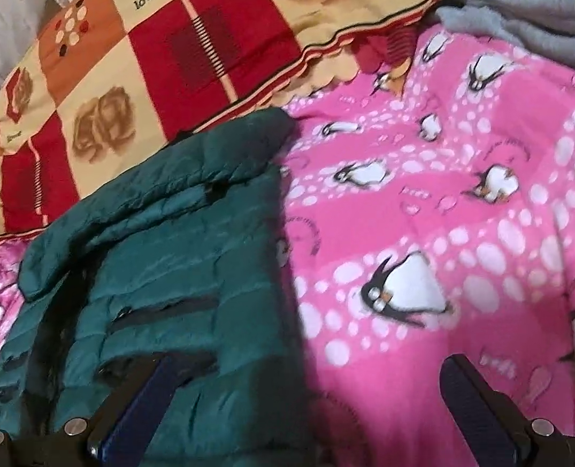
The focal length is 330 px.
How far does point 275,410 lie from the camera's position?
0.471 feet

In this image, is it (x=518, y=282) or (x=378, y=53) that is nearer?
(x=518, y=282)

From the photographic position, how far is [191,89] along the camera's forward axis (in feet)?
1.707

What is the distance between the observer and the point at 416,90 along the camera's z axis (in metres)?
0.369

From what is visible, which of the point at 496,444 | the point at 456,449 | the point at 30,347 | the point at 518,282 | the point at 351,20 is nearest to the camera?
the point at 496,444

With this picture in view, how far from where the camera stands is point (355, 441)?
0.139 metres

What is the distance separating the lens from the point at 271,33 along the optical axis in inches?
18.22

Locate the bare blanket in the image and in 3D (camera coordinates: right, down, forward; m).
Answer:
(487, 233), at (0.129, -0.003, 0.186)

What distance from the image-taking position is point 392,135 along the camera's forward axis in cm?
34.7

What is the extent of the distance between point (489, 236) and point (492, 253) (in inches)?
0.58

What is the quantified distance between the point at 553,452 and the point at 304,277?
7.18 inches

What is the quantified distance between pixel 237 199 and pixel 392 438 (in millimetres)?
235

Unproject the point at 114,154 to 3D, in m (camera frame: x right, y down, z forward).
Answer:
(-0.346, -0.164, 0.584)

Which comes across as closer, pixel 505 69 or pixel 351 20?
pixel 505 69

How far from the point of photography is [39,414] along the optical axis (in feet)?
0.637

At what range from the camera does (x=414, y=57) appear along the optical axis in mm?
377

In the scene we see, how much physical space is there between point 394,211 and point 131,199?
258 millimetres

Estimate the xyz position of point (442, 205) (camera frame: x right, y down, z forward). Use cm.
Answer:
(11.1, -2.2, 21.9)
